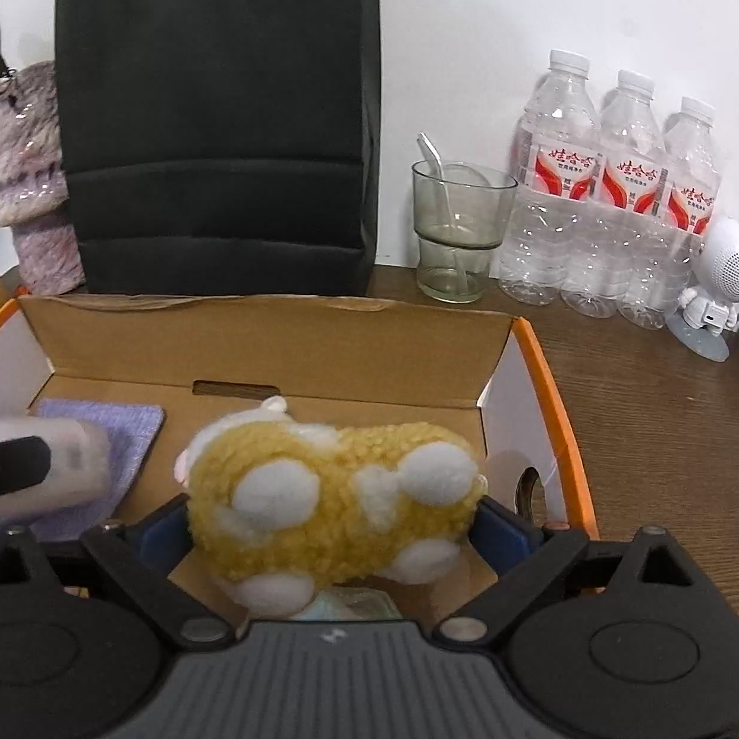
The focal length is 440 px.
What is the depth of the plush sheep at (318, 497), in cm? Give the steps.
True span ≈ 8.6 cm
Edge pixels: (189, 530), (476, 459)
Span in the image = √((476 - 189)² + (530 - 459)²) = 296 px
Distance = focal length · true span / span in the image = 440 · 8.6 / 296 = 12.8 cm
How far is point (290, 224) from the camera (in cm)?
29.4
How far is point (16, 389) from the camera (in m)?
0.252
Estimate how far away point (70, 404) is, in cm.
25.3
